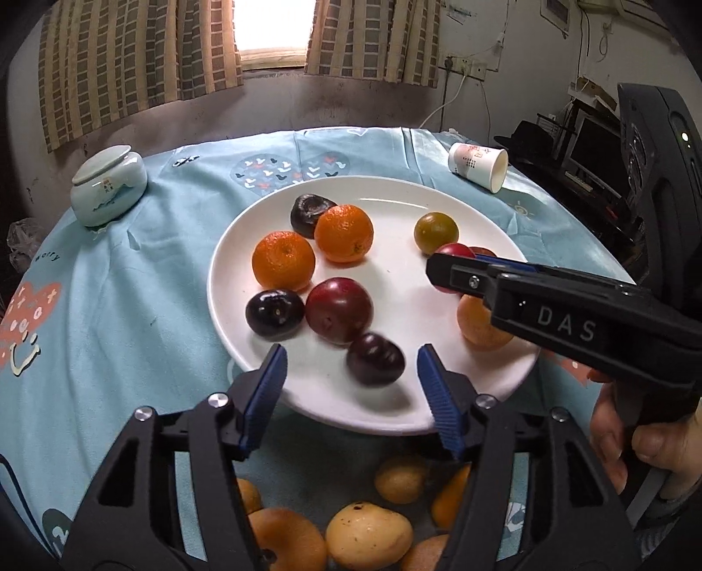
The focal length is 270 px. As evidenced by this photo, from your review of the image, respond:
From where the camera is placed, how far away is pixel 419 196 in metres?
0.277

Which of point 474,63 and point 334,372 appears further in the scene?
point 474,63

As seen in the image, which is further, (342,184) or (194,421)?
(342,184)

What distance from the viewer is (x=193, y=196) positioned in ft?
0.958

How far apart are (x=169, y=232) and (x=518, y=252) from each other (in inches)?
13.75

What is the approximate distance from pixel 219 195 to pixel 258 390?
0.286 meters

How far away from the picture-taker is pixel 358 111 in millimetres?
875

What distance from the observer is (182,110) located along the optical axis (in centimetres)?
67.7

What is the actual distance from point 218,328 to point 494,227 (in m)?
0.250

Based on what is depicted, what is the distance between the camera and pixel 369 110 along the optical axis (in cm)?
87.9

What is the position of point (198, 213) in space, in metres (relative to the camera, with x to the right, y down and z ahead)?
(-0.174, -0.074, 0.267)

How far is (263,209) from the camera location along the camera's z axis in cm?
23.0

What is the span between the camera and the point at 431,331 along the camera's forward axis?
0.590 ft

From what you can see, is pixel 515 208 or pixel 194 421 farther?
pixel 515 208

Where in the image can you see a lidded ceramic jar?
[107, 185]

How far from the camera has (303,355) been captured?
6.22 inches

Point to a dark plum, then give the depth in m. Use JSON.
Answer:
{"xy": [375, 358], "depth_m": 0.134}

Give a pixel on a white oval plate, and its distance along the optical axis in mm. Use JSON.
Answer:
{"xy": [272, 211], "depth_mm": 236}

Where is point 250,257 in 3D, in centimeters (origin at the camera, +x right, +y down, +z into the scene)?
(-8.1, -1.7, 20.7)

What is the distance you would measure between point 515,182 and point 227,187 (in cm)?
45.2
